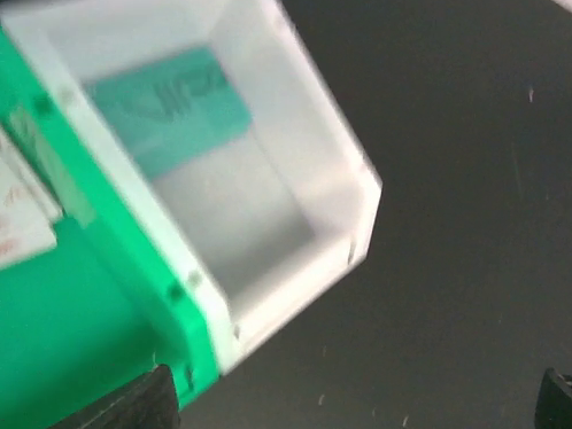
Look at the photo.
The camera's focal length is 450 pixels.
Operator: The gripper must shift which way to line up with the teal credit card at [174, 108], left or right? Answer in JSON.
Robot: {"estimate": "left"}
Operator: Suppose you drive the end effector forward by 40 cm. Would you still come up short of the teal credit card at [174, 108]? Answer in JSON.
Robot: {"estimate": false}
Operator: up or down, gripper frame, gripper line to the teal credit card at [174, 108], how far
[centimetres] Answer in JSON. Positive means up.
Robot: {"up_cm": 2.8}
